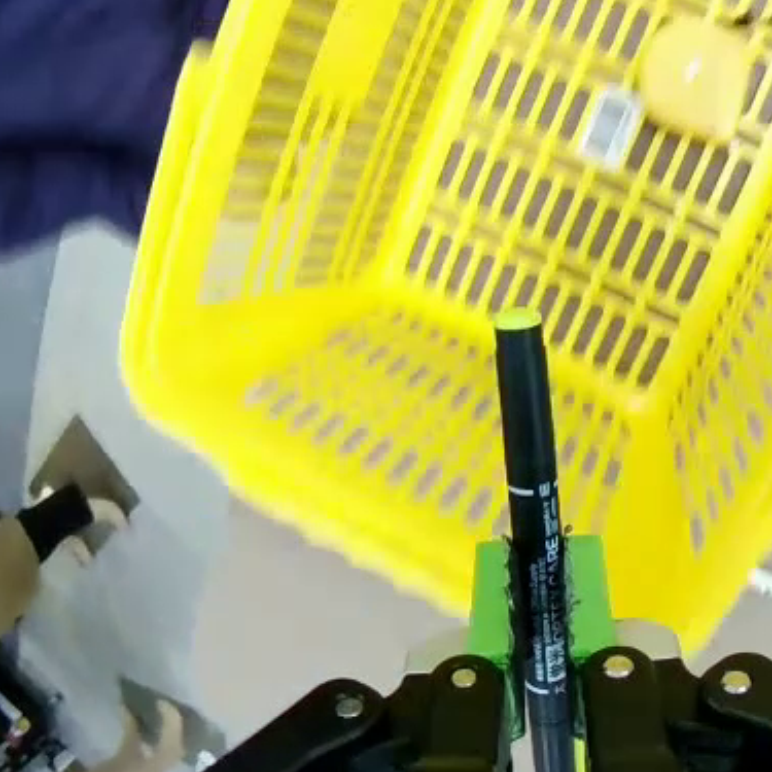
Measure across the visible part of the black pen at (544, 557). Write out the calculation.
Actual size ≈ 1.0 cm
Edge pixels: (510, 560), (565, 556)
Size in pixels = √((565 - 510)² + (560 - 556)²) = 55 px
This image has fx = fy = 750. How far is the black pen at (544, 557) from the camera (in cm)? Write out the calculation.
Distance from the camera = focal length · actual size / size in pixels = 750 · 1.0 / 55 = 13.6 cm
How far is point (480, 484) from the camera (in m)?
0.318
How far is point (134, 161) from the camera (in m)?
0.502
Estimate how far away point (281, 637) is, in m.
0.550
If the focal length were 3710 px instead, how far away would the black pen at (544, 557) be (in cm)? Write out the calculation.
Distance from the camera = focal length · actual size / size in pixels = 3710 · 1.0 / 55 = 67.5 cm
